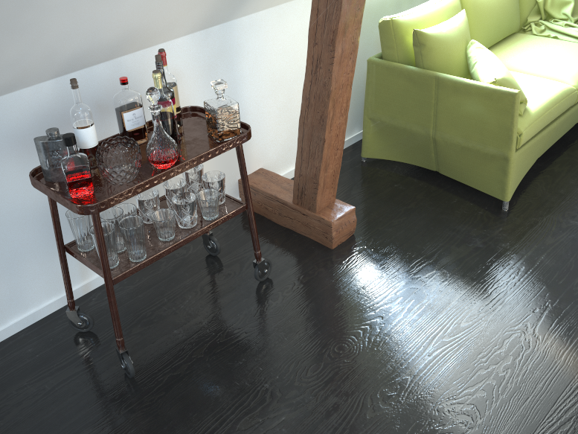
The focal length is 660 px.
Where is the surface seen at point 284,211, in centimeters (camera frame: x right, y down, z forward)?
(-2, -3, 318)

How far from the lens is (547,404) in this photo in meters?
2.25

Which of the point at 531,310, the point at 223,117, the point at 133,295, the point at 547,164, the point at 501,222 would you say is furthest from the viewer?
the point at 547,164

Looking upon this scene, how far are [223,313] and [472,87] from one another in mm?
1569

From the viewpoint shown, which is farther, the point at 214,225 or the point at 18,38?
the point at 214,225

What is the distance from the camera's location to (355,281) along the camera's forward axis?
2.85 meters

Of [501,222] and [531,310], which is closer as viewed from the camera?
[531,310]

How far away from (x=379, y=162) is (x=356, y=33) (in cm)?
125

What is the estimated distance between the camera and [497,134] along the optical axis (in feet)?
10.3

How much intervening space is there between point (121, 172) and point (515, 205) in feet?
6.71

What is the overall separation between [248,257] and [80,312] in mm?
795

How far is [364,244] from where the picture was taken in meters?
3.08

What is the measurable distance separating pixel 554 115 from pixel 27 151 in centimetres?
250

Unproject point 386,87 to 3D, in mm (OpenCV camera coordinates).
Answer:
(511, -679, 3463)

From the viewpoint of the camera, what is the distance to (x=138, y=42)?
2583 mm

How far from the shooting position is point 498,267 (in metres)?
2.89

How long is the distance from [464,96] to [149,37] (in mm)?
1509

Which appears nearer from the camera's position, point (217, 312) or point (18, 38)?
point (18, 38)

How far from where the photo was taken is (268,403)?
2300 mm

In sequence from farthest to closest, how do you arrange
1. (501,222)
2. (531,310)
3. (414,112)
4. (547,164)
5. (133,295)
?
(547,164)
(414,112)
(501,222)
(133,295)
(531,310)

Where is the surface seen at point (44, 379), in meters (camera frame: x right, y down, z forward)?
(-0.91, 0.60, 2.44)

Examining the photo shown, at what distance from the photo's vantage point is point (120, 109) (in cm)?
236

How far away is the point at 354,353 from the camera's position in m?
2.49
